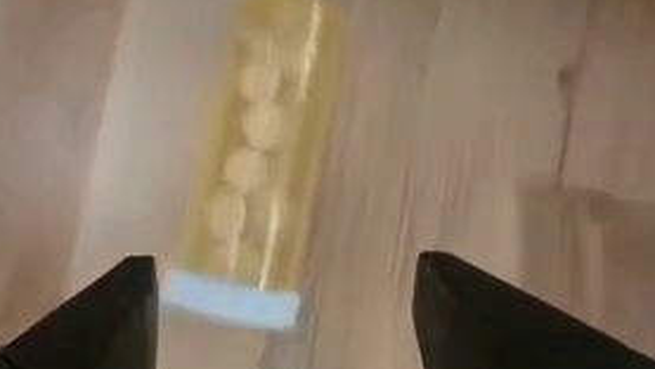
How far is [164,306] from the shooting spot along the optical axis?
0.160m

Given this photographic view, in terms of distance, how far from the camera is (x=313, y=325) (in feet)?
0.540

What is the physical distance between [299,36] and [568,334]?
9.9 cm

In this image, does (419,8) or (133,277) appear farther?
(419,8)

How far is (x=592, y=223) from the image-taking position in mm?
174

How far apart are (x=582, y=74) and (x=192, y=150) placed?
0.085 m

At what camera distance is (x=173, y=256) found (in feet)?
0.525

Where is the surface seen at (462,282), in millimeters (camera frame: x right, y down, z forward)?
(16, 12, 98)

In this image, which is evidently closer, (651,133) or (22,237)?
(22,237)

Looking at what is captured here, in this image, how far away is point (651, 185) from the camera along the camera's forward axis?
176 mm

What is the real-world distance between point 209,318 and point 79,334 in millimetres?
84

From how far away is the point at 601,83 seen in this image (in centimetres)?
17.4

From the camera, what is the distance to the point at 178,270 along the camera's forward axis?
0.153m

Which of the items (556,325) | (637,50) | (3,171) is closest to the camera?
(556,325)

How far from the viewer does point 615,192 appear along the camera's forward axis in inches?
6.86

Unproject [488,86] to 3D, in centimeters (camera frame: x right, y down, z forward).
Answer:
(3.4, -2.1, 17.0)

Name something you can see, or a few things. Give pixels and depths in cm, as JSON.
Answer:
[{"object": "yellowish medicine bottle", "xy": [263, 138], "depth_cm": 16.3}]
